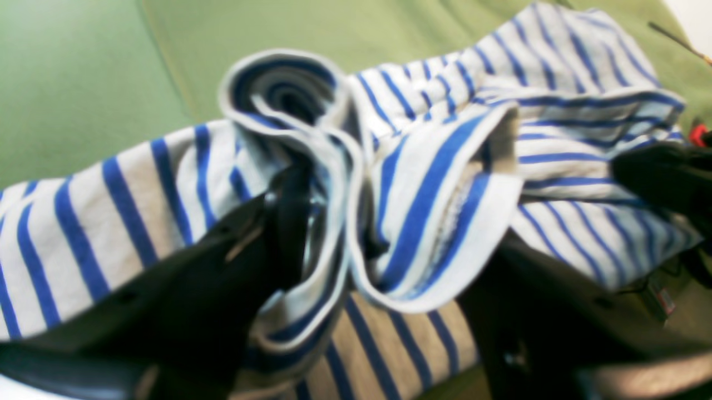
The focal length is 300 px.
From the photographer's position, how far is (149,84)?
7.69 inches

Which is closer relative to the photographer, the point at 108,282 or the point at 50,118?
the point at 108,282

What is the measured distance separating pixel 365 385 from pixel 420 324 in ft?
0.125

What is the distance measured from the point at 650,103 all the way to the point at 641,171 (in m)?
0.061

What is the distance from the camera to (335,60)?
0.226m

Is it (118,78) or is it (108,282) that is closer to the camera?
(108,282)

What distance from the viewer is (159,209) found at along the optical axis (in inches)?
6.16

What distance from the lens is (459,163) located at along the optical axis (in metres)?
0.078

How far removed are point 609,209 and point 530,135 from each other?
7.4 cm

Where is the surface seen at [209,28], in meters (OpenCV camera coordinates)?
(-0.111, -0.128, 0.219)

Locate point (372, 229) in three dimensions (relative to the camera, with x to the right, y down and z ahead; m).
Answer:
(0.003, 0.008, 0.093)

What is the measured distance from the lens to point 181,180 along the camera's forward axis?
6.38 inches

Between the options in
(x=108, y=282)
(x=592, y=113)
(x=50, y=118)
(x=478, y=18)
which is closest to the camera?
(x=108, y=282)

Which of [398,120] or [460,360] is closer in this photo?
[460,360]

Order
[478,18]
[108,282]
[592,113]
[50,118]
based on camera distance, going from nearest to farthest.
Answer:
1. [108,282]
2. [50,118]
3. [592,113]
4. [478,18]

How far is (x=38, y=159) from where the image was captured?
0.165m

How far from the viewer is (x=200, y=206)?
158 mm

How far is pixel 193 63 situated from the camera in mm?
207

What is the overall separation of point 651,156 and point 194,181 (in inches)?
11.42

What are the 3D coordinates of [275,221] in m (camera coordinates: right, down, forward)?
(-0.026, 0.005, 0.091)

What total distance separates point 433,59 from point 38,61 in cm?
26.5

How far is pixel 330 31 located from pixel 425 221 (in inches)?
8.32

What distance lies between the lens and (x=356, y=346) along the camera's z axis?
0.471ft
